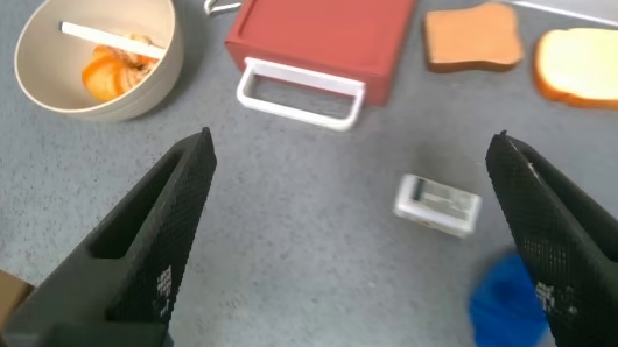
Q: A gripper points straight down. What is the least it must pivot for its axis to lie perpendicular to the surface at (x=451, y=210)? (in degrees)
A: 2°
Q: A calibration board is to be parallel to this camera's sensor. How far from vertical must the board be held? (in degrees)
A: 71°
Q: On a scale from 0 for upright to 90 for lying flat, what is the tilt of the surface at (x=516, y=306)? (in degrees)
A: 79°
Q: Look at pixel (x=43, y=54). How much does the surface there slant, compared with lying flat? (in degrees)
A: 62°
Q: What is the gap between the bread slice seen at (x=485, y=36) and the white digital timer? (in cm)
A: 14.6 cm
